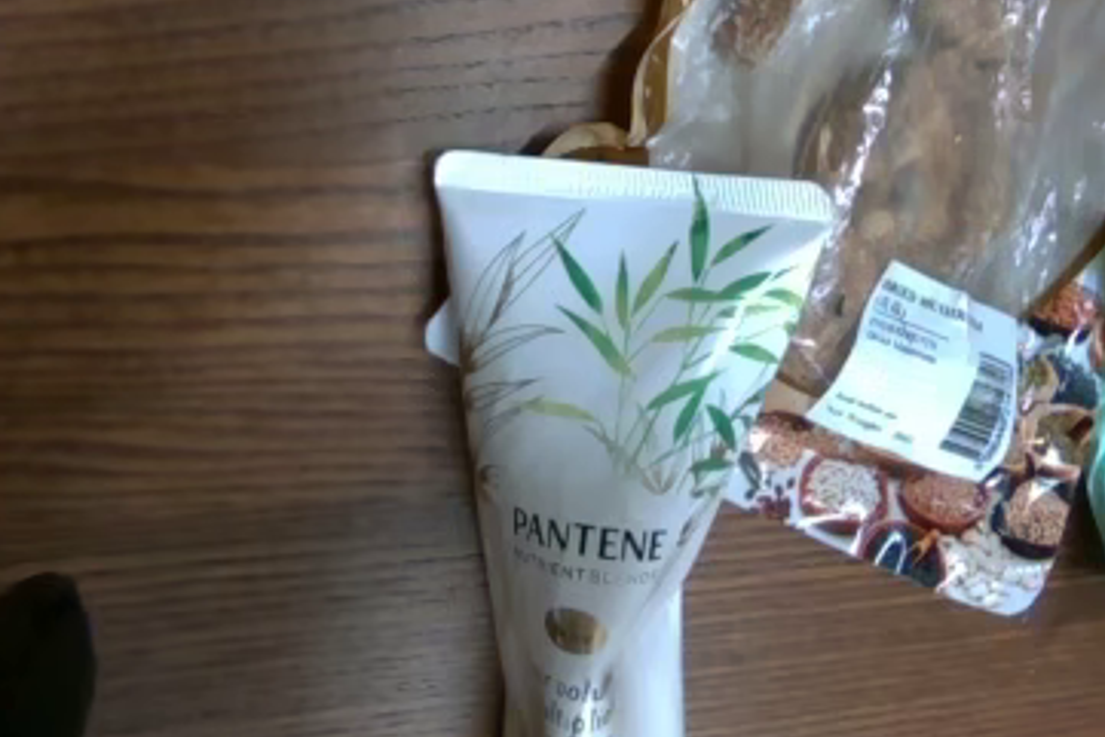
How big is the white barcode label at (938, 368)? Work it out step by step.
Actual span ≈ 3.8 cm
Edges: (895, 455), (972, 301)
Span in pixels = sqrt((972 - 895)^2 + (455 - 301)^2) = 172 px
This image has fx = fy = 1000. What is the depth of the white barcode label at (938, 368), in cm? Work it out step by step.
Distance from the camera = focal length * actual span / span in pixels = 1000 * 3.8 / 172 = 22.1 cm
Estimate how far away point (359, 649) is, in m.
0.230
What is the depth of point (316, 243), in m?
0.212
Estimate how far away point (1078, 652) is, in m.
0.280
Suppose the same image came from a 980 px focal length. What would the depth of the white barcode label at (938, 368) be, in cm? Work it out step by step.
Distance from the camera = focal length * actual span / span in pixels = 980 * 3.8 / 172 = 21.7 cm
